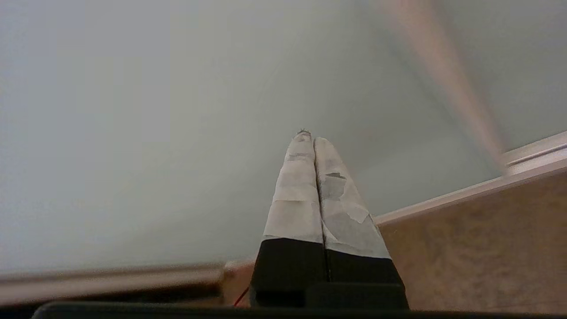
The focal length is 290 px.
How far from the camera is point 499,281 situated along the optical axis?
62.0cm

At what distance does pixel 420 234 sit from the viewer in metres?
0.75

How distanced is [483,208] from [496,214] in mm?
27

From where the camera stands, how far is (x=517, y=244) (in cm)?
61.4

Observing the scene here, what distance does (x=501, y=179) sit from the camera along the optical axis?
22.95 inches

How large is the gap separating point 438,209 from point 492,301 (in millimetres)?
224

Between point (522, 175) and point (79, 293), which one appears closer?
point (522, 175)

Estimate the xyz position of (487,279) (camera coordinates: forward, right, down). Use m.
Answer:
(0.633, 0.454, 0.269)

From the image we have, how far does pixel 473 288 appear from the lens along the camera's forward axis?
0.65 m

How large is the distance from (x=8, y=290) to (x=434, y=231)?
110.1 cm

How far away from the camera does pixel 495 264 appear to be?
2.071 feet

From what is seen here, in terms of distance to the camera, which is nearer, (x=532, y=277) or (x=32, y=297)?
(x=532, y=277)

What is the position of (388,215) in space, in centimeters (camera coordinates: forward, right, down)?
(73.6, 26.6, 14.4)

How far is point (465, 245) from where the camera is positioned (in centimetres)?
67.6

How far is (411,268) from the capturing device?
2.433 feet

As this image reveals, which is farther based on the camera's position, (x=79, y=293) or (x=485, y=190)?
(x=79, y=293)

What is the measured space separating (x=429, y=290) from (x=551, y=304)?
0.737 feet
